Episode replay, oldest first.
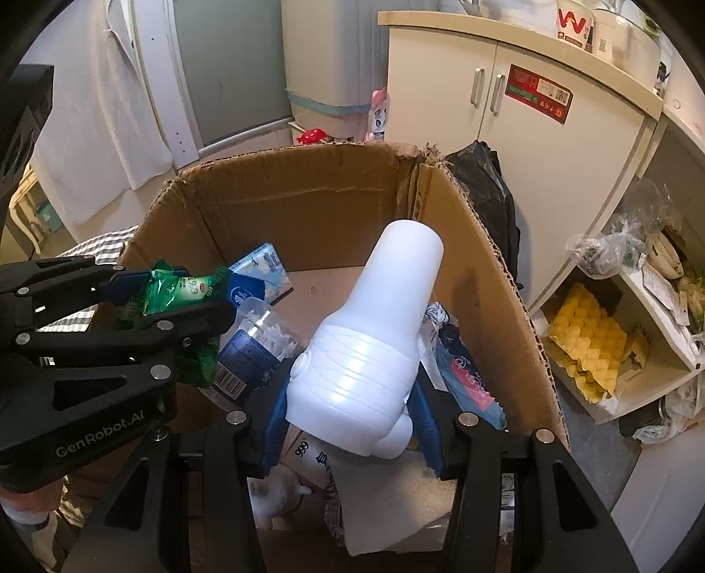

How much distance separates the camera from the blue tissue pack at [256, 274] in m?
0.251
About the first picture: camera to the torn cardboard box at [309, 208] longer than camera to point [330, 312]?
no
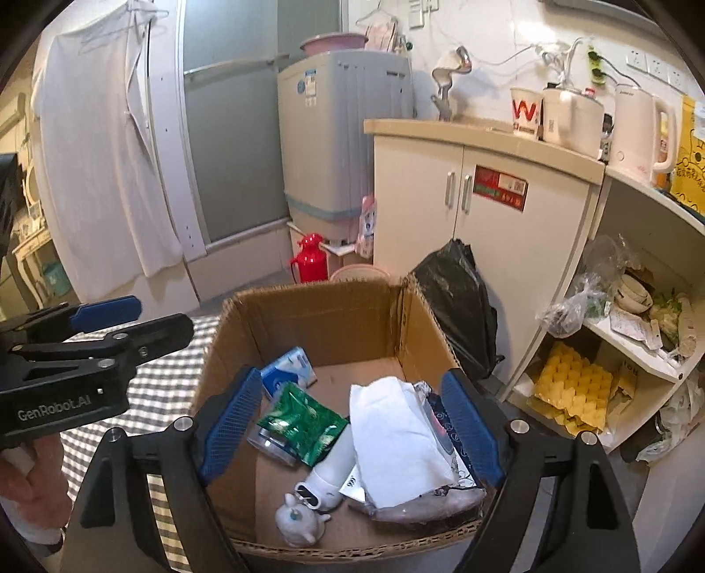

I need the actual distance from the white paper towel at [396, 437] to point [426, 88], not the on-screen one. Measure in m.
1.277
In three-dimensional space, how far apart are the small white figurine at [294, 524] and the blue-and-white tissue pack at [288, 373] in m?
0.199
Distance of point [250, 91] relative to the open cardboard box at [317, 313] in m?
1.221
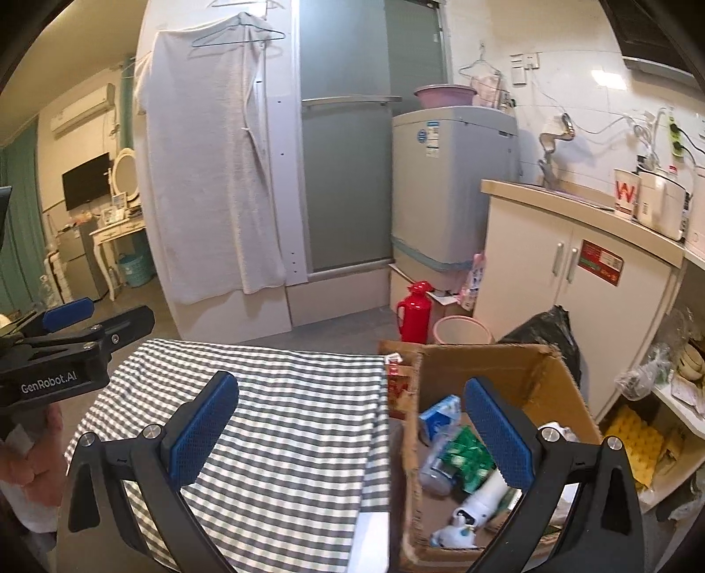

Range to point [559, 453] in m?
0.053
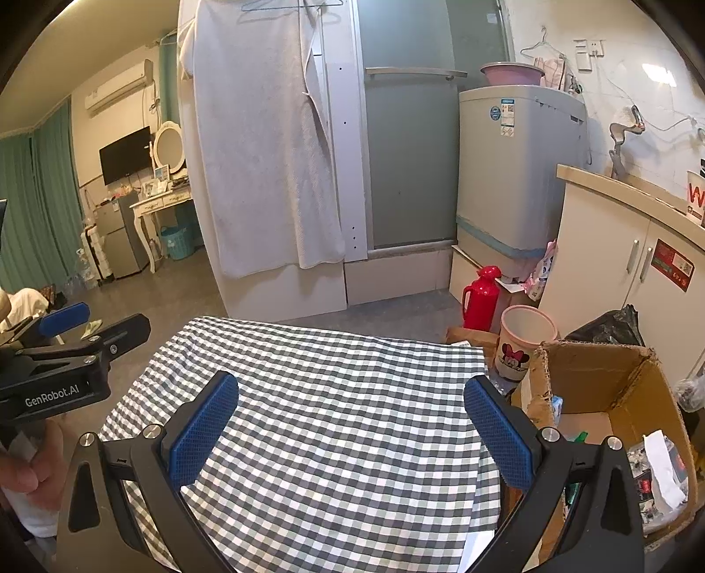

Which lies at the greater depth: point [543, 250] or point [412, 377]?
point [543, 250]
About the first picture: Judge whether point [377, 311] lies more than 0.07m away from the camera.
yes
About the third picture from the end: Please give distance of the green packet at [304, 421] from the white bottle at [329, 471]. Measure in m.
0.060
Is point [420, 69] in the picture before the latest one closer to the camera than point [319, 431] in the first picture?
no
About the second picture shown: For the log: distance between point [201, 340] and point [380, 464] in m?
0.340
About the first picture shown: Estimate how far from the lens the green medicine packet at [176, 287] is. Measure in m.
0.113
